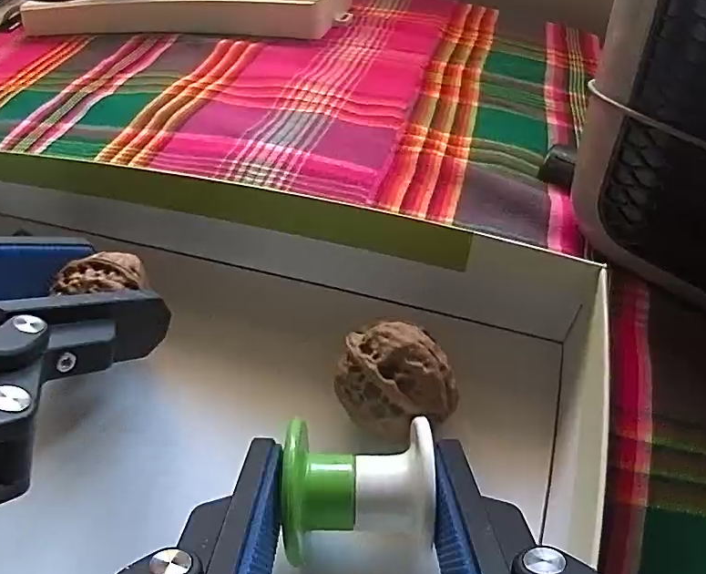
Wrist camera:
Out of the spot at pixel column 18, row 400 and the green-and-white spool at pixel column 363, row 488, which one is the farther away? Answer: green-and-white spool at pixel column 363, row 488
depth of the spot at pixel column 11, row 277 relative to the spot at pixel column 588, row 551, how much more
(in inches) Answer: 1.8
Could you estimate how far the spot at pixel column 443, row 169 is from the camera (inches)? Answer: 8.9
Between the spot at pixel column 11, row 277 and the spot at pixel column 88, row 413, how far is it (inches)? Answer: 1.8
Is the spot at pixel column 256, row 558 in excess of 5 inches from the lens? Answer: No
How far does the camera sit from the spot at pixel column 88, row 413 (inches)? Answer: 5.8
